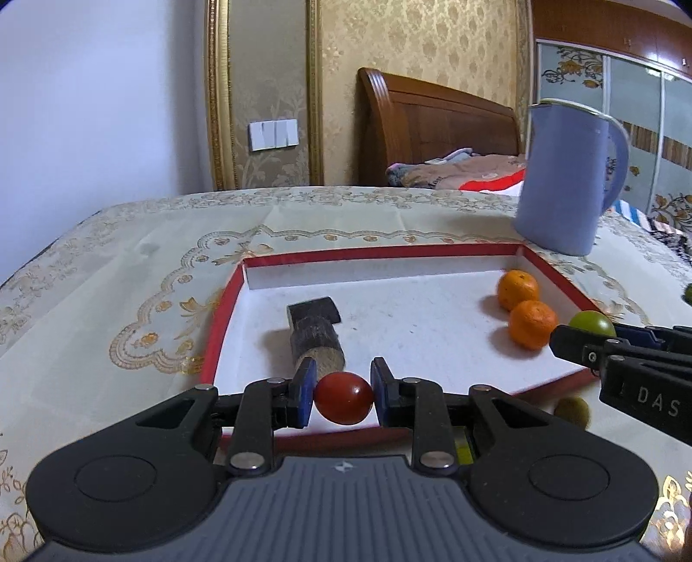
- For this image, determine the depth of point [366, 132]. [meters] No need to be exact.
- 1.20 meters
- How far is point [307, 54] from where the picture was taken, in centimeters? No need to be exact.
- 87 centimeters
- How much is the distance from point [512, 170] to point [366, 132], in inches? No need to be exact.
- 32 inches
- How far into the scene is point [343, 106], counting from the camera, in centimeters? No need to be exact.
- 110 centimeters
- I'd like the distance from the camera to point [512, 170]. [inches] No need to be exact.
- 56 inches
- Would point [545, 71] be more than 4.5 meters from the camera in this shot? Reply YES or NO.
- NO
